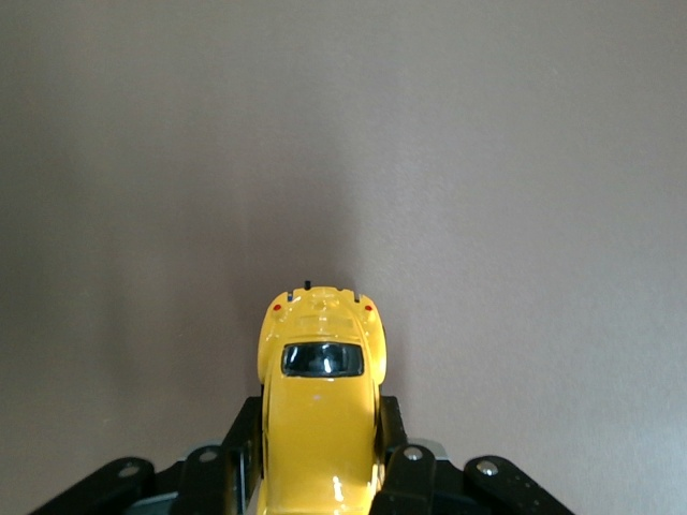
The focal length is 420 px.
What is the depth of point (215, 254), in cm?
18.2
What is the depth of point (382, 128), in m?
0.179
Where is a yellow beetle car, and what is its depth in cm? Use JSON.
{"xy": [323, 342], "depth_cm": 13.4}
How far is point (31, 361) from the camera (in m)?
0.183
